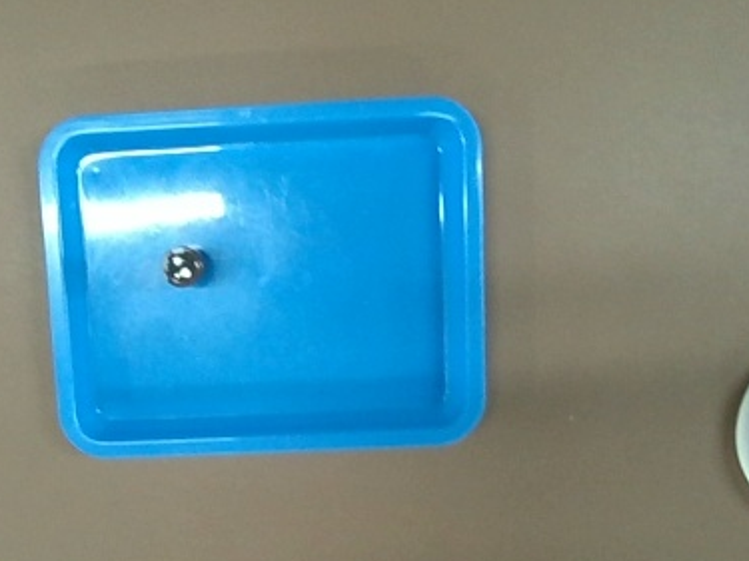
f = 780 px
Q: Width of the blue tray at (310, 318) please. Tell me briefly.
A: Side to side, the width of the blue tray at (310, 318) is about 33.5 cm.
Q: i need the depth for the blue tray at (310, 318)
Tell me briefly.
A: From where the picture was taken, the blue tray at (310, 318) is about 62.3 cm away.
